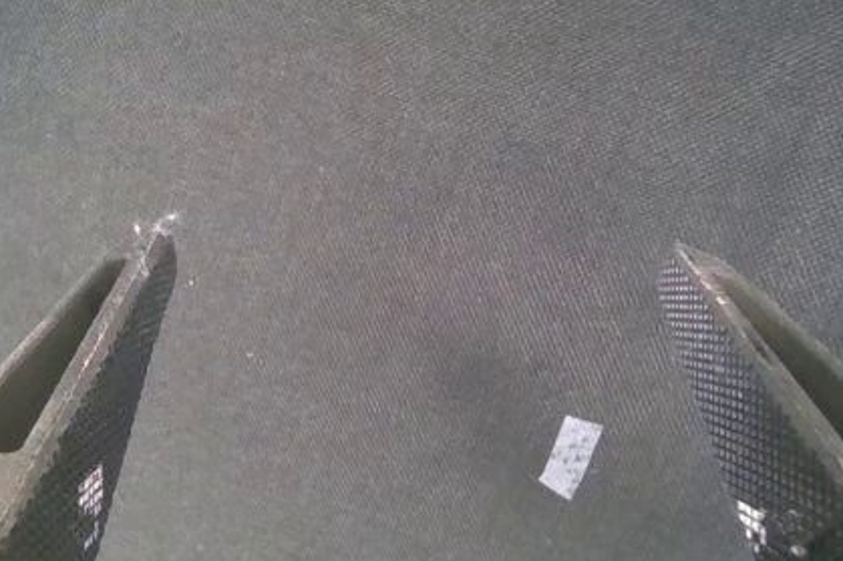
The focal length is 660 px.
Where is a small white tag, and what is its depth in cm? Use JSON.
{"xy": [576, 439], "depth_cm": 23.2}
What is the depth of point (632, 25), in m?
0.201
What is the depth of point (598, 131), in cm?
20.9
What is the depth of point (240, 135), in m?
0.228
